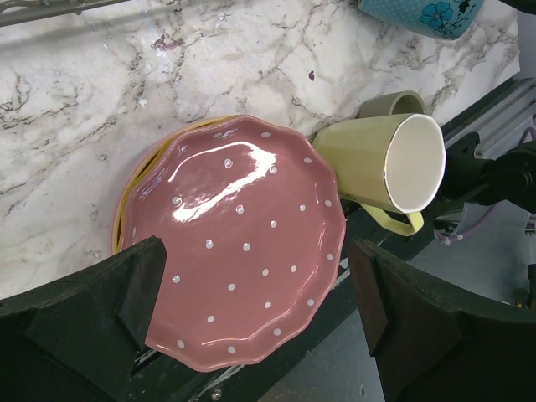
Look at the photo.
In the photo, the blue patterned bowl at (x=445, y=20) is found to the right of the gripper.
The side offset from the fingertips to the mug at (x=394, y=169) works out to 0.12 m to the right.
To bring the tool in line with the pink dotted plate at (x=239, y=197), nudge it left.
